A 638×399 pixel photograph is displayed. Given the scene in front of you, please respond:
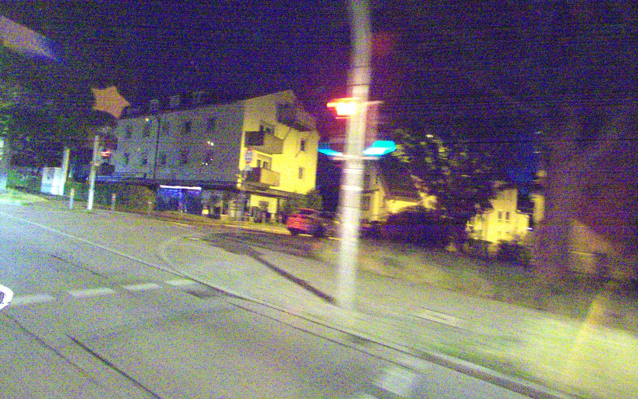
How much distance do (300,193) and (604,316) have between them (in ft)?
72.9

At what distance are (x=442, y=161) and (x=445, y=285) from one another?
35.9 feet

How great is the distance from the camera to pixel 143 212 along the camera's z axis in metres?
18.5

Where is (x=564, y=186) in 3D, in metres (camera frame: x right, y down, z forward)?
(5.94, -0.52, 7.97)

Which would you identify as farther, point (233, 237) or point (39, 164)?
point (39, 164)

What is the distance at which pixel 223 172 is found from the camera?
26.1 metres

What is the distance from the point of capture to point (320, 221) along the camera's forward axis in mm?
17778

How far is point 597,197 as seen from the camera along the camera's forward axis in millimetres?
16168

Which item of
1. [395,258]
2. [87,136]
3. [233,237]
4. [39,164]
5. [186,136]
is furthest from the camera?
[39,164]

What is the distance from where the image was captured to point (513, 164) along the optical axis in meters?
17.6

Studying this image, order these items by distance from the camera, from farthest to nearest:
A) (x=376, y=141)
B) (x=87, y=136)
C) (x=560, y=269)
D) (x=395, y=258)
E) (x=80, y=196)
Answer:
(x=80, y=196) > (x=87, y=136) > (x=395, y=258) > (x=560, y=269) > (x=376, y=141)

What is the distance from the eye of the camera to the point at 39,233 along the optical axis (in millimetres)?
8483

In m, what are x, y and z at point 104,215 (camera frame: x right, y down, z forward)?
(-9.57, 0.29, 14.49)

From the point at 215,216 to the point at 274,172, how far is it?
590cm

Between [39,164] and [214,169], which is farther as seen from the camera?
[39,164]

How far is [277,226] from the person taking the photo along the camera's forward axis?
2517cm

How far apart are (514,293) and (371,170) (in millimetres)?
34242

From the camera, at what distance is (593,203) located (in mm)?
16330

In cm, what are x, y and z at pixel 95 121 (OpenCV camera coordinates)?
(-1210, -451, 1766)

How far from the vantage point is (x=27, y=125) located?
15.5 meters

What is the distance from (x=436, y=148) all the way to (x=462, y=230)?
5.03m

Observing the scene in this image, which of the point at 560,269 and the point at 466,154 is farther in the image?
the point at 466,154

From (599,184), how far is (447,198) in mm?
7018
